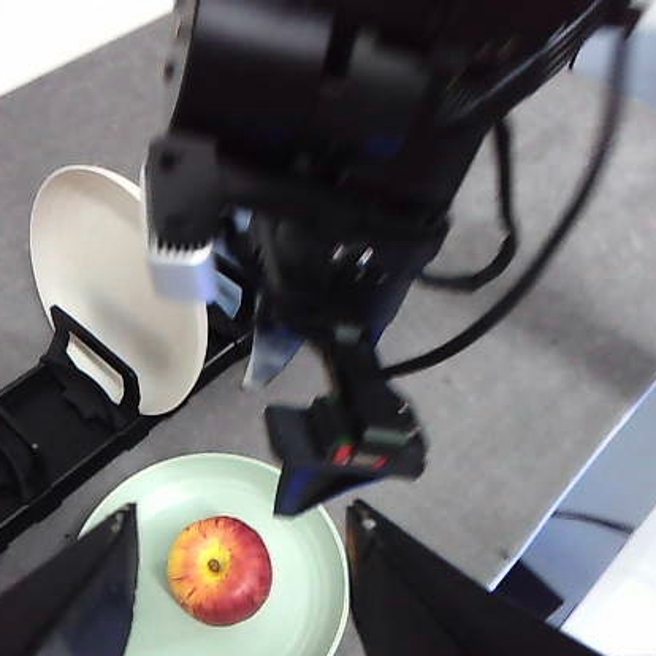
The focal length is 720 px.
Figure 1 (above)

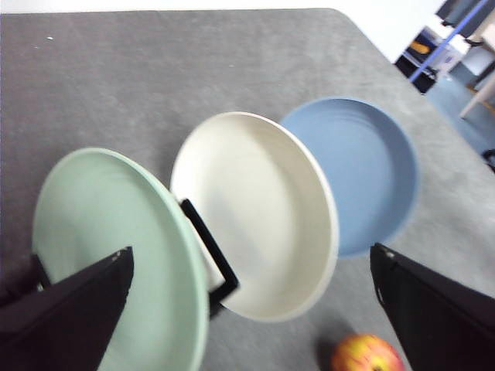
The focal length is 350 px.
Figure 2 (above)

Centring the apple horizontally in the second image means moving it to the left.
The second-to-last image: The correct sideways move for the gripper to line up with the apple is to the left.
